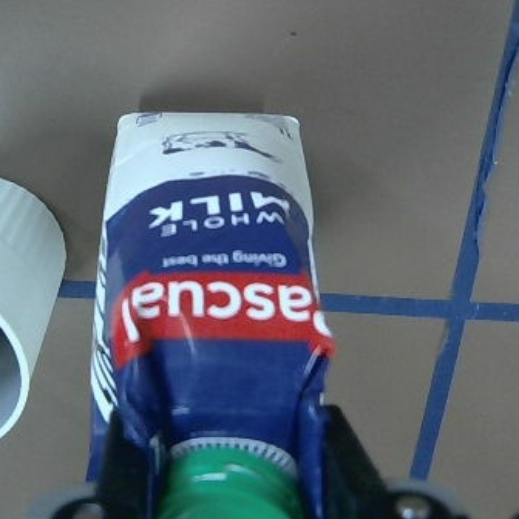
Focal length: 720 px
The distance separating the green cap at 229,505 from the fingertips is 1 in.
